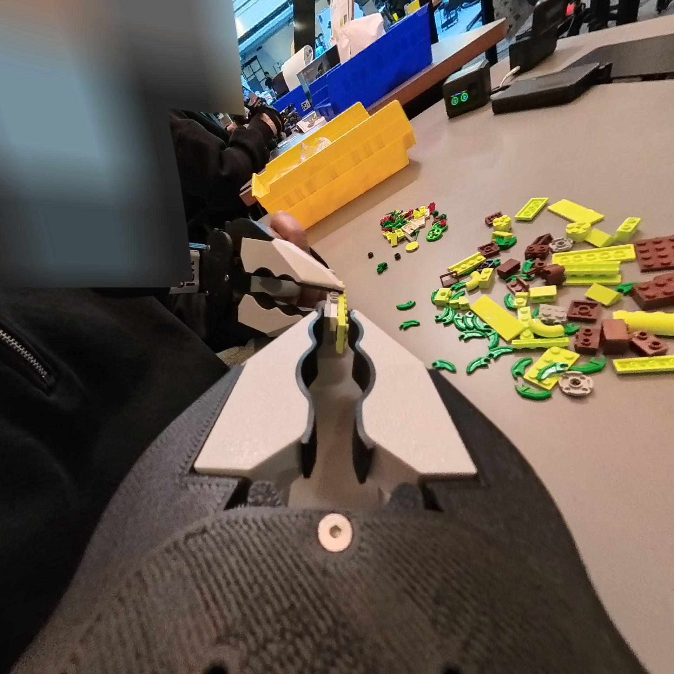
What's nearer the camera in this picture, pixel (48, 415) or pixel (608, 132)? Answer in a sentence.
Pixel (48, 415) is closer to the camera.

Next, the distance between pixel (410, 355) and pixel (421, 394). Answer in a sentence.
It comes to 0.018 m.

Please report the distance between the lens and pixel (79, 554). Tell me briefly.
0.160 m, roughly.

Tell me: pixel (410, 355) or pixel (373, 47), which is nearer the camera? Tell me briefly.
Looks like pixel (410, 355).

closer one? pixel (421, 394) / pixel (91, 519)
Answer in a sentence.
Pixel (421, 394) is closer to the camera.

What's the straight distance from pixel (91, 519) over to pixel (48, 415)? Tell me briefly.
Best guess: 0.071 m.

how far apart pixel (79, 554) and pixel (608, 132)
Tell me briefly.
Looks like 0.592 m.

